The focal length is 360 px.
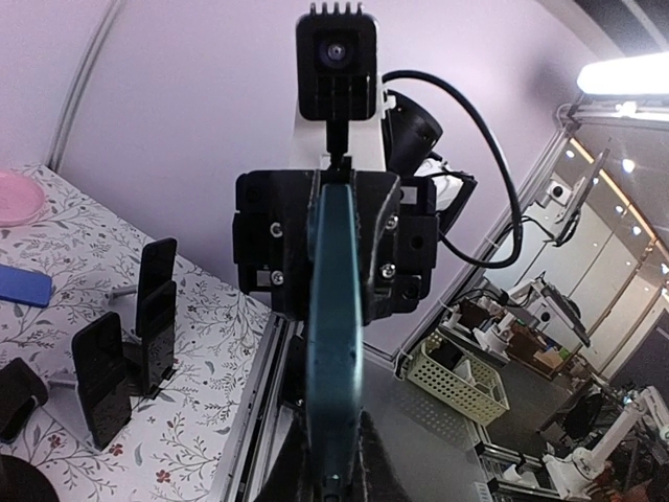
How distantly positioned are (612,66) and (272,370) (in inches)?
31.47

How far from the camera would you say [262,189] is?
0.160 metres

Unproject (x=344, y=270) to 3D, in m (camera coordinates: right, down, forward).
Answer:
(0.003, 0.005, 0.081)

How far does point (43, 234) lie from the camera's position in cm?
50.8

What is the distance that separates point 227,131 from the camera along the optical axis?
70.1 centimetres

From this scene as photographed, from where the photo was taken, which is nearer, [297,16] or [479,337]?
[297,16]

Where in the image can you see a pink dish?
(16,200)

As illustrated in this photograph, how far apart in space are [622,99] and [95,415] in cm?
86.5

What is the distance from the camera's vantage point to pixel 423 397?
2.570 ft

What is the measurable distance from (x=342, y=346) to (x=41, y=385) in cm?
19.2

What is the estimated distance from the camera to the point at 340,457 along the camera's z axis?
0.063m

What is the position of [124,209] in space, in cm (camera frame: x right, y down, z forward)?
(-49.6, -8.8, 76.0)

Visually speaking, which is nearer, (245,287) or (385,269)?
(385,269)

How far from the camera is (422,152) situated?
9.16 inches

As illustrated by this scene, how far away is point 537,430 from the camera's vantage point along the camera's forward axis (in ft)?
8.999

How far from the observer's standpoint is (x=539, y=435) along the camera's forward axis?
8.725ft

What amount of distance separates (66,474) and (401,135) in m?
0.447
